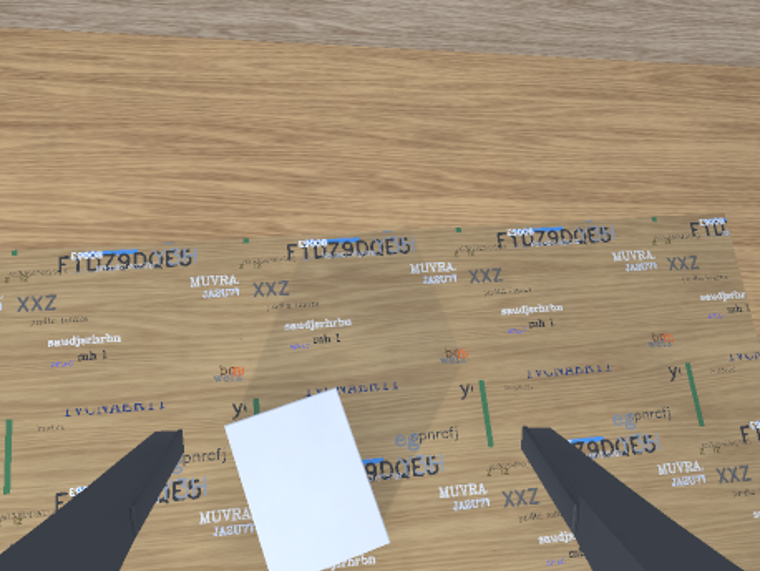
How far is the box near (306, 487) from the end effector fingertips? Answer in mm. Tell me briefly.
Around 171 millimeters to the box near (306, 487).

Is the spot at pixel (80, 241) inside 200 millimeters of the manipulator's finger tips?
Nope.

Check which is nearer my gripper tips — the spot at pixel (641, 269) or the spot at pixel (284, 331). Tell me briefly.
The spot at pixel (284, 331) sits closer.

